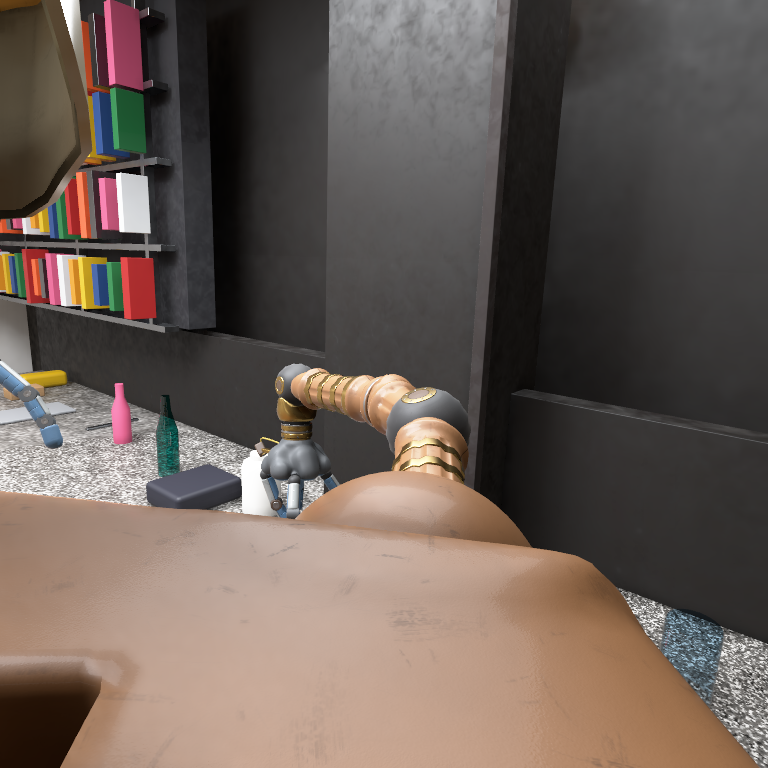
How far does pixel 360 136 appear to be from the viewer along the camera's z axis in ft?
4.392

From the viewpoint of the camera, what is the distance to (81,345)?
2.955 m

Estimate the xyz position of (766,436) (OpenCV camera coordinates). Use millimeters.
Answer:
(764, 105, 1110)

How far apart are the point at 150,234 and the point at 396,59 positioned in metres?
1.242

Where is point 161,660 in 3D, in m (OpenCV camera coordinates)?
(-0.055, 0.068, 0.137)

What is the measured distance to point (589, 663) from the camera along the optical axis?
0.485 ft

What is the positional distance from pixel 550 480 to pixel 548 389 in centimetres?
31.9

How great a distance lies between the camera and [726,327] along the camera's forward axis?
4.226 ft

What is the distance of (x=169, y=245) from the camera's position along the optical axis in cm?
205.3

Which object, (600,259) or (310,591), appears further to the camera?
(600,259)

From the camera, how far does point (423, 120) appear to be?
1.223m

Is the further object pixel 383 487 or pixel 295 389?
pixel 295 389

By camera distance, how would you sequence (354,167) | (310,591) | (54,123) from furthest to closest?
(354,167) → (54,123) → (310,591)

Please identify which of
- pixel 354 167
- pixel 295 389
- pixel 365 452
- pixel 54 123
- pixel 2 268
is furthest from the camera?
pixel 2 268

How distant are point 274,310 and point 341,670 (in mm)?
2229

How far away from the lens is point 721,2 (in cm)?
120.4

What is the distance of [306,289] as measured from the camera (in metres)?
2.151

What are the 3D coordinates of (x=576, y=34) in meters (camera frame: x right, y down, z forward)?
(0.485, -0.880, 1.399)

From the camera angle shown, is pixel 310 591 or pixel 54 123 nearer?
pixel 310 591

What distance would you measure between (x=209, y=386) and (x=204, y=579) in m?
2.174

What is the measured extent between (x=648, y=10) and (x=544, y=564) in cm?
155.1

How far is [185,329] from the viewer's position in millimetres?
2342

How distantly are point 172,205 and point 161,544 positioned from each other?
6.974 feet
